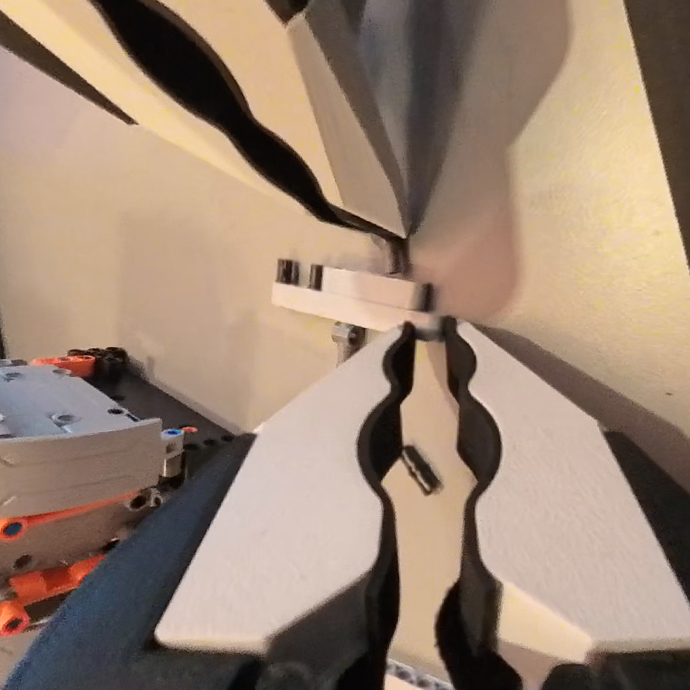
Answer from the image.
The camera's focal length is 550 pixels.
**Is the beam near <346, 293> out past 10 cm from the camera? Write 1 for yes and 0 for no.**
1

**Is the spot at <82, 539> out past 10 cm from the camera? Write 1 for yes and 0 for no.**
1

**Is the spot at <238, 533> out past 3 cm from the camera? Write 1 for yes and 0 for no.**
1

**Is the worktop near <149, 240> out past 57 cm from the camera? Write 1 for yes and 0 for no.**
0

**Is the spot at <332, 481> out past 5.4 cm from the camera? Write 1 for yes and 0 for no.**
1

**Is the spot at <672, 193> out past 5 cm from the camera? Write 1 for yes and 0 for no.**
1

